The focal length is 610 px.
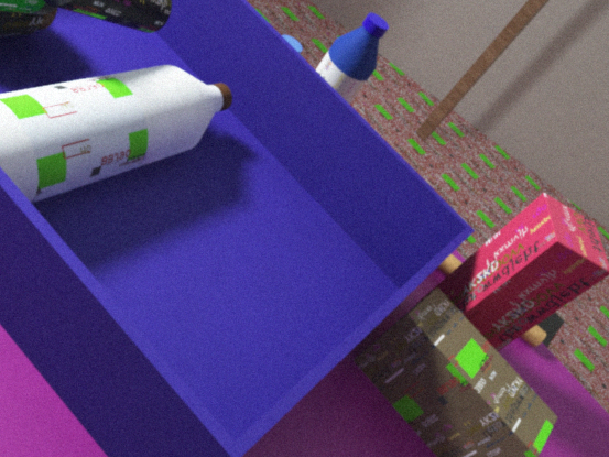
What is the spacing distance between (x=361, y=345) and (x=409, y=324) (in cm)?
8.9

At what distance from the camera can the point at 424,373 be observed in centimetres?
56.2

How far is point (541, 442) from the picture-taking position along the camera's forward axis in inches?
21.05

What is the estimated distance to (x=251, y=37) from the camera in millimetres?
716

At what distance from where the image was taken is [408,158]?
2.93 metres

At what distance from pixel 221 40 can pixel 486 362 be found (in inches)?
18.61

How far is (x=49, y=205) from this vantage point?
0.54 metres

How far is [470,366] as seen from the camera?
55.1 centimetres

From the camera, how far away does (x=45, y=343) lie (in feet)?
1.37

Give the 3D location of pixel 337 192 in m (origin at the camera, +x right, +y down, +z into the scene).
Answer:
(0.039, -0.042, 0.720)

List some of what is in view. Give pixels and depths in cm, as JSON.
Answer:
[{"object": "box", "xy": [457, 392], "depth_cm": 54.7}]

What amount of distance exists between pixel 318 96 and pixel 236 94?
119 mm

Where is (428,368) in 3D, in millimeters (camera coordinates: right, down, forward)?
(114, 129, 557)

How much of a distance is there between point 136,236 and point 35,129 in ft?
0.44

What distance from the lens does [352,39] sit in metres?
0.77
